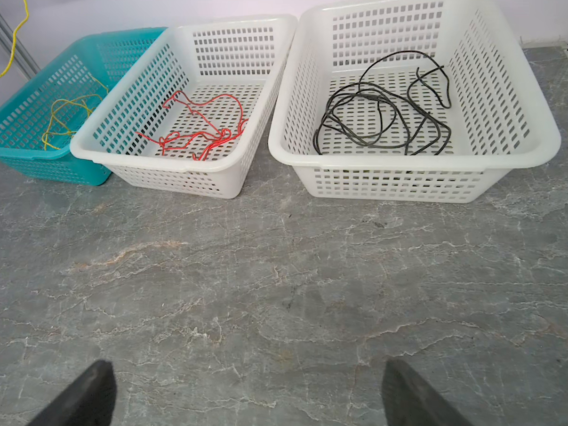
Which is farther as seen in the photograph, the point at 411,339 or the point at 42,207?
the point at 42,207

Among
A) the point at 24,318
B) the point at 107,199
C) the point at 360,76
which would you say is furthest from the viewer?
the point at 360,76

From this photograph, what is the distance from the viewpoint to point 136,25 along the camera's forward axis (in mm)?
652

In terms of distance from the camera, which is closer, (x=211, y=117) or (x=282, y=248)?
(x=282, y=248)

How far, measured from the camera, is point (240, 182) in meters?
0.431

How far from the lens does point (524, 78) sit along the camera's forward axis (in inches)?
13.74

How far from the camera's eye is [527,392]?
29.2 cm

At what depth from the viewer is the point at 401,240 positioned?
383mm

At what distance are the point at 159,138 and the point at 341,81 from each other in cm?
33.5

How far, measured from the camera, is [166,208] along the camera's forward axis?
462 mm

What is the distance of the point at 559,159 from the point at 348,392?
0.360 meters

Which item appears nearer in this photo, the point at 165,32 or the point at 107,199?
the point at 107,199

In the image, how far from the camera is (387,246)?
1.250ft

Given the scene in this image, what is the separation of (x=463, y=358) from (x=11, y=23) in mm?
1078

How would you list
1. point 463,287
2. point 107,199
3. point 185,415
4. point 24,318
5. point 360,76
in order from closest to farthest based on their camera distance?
point 185,415
point 463,287
point 24,318
point 107,199
point 360,76

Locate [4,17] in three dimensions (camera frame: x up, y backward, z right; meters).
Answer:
(0.451, -0.683, -0.689)

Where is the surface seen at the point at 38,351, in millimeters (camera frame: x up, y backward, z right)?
(-158, -360, -299)

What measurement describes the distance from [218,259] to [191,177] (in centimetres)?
10.4

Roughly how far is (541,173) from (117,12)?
79.5 centimetres

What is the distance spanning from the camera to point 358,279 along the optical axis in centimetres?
36.3

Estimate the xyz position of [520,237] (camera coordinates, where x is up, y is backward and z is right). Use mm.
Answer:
(-23, -368, 245)

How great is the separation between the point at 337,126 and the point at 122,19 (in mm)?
540

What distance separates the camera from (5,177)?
0.574 metres
